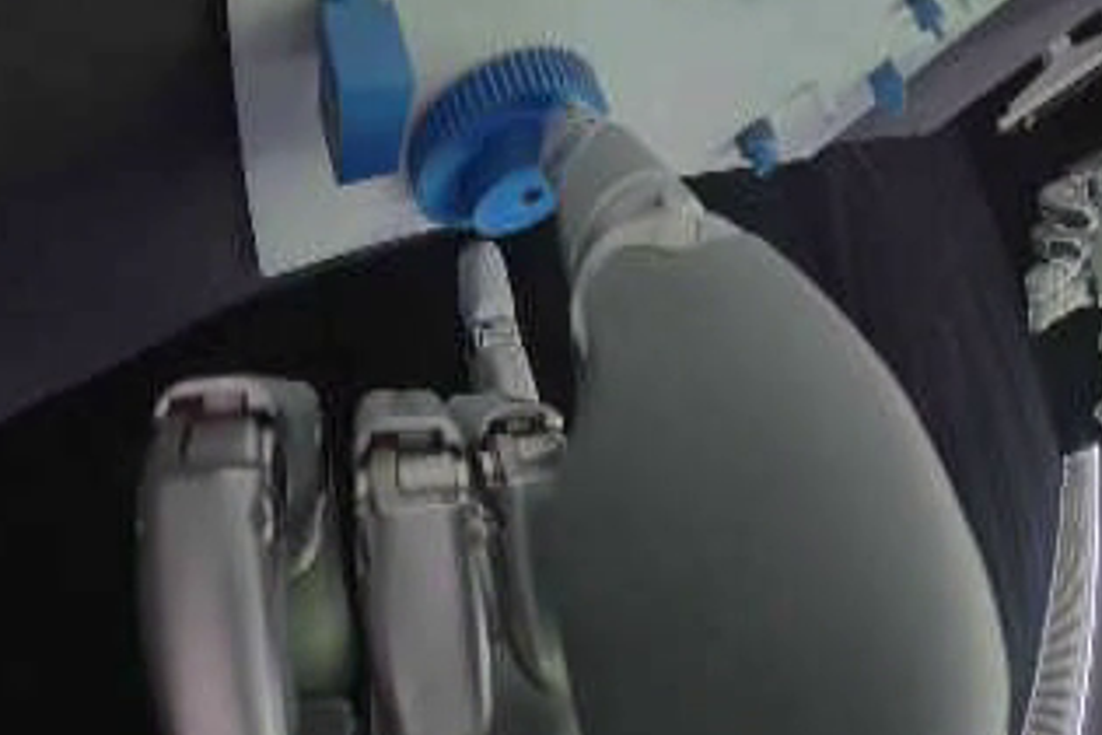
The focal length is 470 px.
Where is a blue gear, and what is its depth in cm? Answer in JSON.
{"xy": [474, 155], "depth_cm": 12.5}
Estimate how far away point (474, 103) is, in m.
0.11
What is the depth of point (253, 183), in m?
0.10
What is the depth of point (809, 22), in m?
0.17
